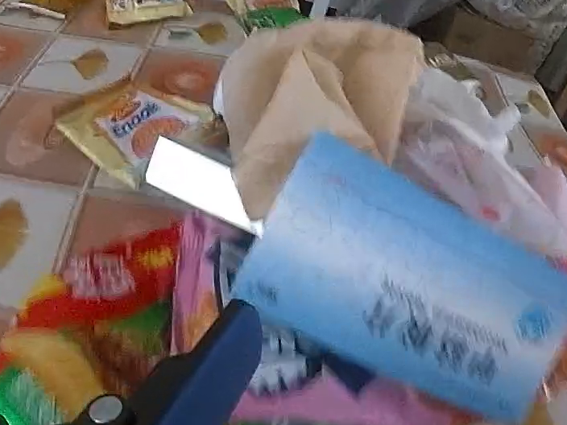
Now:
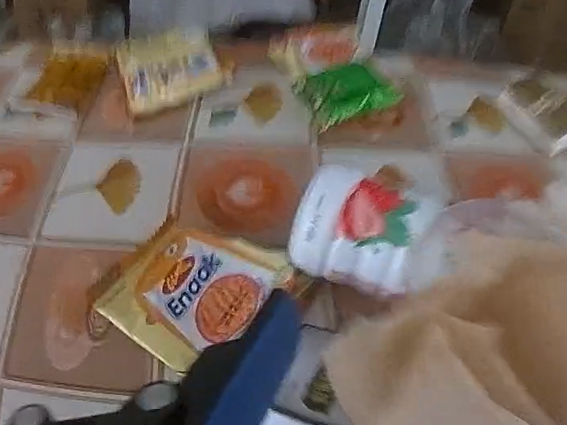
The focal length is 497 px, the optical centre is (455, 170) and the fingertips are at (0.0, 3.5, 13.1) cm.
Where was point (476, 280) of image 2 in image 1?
[331, 39]
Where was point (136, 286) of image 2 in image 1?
[92, 114]
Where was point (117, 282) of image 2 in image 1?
[79, 109]
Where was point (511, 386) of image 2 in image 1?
[345, 104]
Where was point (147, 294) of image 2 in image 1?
[99, 120]
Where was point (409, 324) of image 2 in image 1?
[282, 51]
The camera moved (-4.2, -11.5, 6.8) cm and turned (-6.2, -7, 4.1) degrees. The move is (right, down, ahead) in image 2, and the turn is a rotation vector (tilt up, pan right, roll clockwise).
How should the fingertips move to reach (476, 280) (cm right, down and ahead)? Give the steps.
Same point in image 1: (331, 39)
Lens distortion: small
Without the rotation = (331, 39) rotated by (6.2, 7, -4.1) degrees = (380, -9)
Parallax in y = -9 − 280 = -289 px
Pixels from centre = -9 − 170 = -179 px
Depth = (focal length × move down − pixels from centre × move ahead) ÷ parallax = (497 × (-11.5) − (-179) × 6.8) ÷ (-289) = (-5715.5 − (-1217.2)) ÷ (-289) = -4498.3 ÷ (-289) = 15.6 cm
Right of the camera = (x − centre x) × depth ÷ focal length = (476 − 455) × 15.6 ÷ 497 = 0.7 cm
Down from the camera = (y − centre y) × depth ÷ focal length = (280 − 170) × 15.6 ÷ 497 = 3.5 cm
Offset = (right, down, depth) − fingertips = (0.7, 3.5, 15.6) − (0.0, 3.5, 13.1) = (0.7, 0.0, 2.5) cm
Between the fingers? no
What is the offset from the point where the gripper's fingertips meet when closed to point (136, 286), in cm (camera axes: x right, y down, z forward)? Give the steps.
Same point in image 1: (92, 114)
Lens distortion: too large to triangulate
Estimated depth ≈ 22.3 cm
Right of the camera ≈ -17.3 cm
Down from the camera ≈ 6.3 cm
Offset = (right, down, depth) − fingertips = (-17.3, 6.3, 22.3) − (0.0, 3.5, 13.1) = (-17.3, 2.8, 9.2) cm
Between the fingers? no
